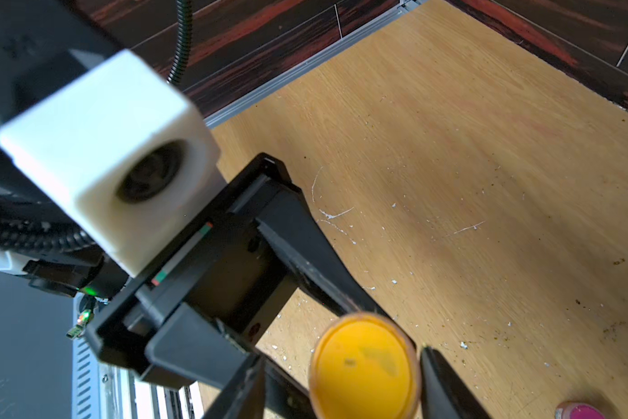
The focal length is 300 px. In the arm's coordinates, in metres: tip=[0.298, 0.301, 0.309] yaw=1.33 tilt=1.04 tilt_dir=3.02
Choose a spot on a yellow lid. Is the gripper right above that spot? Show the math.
Yellow lid: at (365, 377)
Spot straight below the gripper: (336, 367)
Gap right in the picture: about 0.009 m
Gap up in the picture: about -0.003 m
Picture right, in the arm's axes = (cos(yaw), sin(yaw)) = (cos(1.33), sin(1.33)) = (0.238, 0.971)
Picture up, in the arm's axes = (-sin(yaw), cos(yaw)) = (-0.971, 0.238)
Move = gap right * picture right + gap up * picture up = 0.009 * (0.238, 0.971) + (-0.003) * (-0.971, 0.238) = (0.005, 0.008) m
Target = tip + move = (0.298, 0.301) + (0.005, 0.008) = (0.303, 0.309) m
Length of the move = sqrt(0.005^2 + 0.008^2) = 0.009 m
Lined up (within 0.02 m)? 0.009 < 0.02, so yes
